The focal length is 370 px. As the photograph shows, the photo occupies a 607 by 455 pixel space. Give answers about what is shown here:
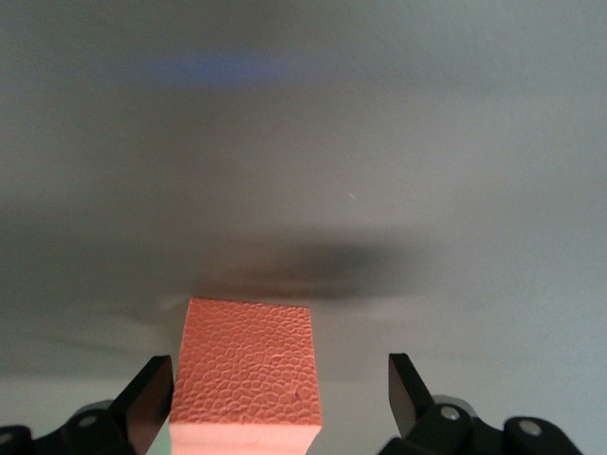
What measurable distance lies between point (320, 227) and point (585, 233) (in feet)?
0.402

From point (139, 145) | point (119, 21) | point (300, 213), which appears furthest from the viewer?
point (300, 213)

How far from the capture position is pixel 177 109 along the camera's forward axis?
117mm

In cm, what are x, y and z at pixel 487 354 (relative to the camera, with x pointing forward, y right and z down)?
(22.1, 11.1, 7.6)

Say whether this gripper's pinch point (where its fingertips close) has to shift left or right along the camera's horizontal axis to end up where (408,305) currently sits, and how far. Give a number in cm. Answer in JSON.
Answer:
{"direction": "right", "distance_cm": 6.3}

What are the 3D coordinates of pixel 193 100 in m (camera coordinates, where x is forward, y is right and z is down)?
(0.116, -0.035, -0.041)

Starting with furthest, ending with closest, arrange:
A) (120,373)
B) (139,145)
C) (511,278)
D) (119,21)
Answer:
(120,373)
(511,278)
(139,145)
(119,21)

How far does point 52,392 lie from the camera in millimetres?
210

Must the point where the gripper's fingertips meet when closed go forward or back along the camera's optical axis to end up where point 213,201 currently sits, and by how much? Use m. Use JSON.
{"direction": "back", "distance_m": 0.025}

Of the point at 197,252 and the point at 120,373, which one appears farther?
the point at 120,373

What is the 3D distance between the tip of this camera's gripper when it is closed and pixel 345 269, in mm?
50

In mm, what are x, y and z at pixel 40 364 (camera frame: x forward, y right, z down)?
(192, -141, 72)

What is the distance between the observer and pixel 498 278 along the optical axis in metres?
0.179

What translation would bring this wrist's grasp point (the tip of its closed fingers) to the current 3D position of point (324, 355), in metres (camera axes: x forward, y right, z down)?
(0.045, 0.022, 0.013)

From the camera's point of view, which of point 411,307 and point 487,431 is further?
point 411,307

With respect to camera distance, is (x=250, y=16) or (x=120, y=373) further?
(x=120, y=373)

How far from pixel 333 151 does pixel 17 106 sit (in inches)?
3.98

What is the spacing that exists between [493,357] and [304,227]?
0.525 ft

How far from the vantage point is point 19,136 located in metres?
0.118

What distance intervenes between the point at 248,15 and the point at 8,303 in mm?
162

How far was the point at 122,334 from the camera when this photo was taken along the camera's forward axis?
18.3cm

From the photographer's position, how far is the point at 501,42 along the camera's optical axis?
11.2 cm

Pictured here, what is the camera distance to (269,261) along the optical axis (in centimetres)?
16.1

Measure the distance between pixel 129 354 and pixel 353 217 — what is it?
0.460 feet

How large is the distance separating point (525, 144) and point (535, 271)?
0.247ft

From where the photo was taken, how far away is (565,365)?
238 millimetres

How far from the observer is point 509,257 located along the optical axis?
0.561 feet
